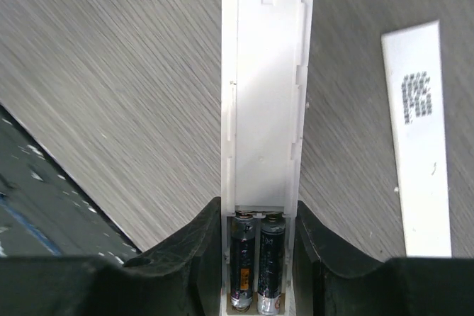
From end to end, how long is the printed code seen at (x=416, y=81), in inches? Roughly is fine.
1
Tell me how far into the scene the printed code seen at (x=416, y=81) sits, measured from the camera. In inches, please. Roughly is fine.
7
